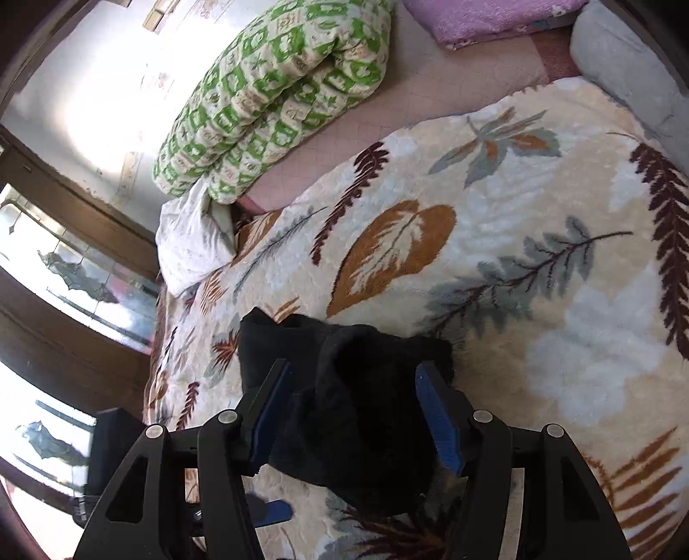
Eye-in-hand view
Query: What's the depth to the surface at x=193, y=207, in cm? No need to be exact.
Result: 56
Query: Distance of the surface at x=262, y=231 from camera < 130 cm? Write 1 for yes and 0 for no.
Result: 1
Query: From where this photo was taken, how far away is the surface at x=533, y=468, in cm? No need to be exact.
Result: 5
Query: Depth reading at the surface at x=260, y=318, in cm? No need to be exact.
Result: 24
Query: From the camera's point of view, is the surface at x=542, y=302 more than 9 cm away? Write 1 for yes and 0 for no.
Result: 1
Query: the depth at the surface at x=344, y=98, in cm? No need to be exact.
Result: 27
